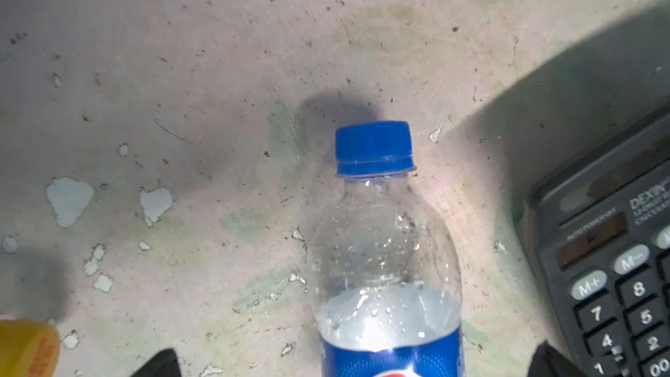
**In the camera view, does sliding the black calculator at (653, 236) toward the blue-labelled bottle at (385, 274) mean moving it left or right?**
left

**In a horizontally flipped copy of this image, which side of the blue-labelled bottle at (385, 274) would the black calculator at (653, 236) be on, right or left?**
left

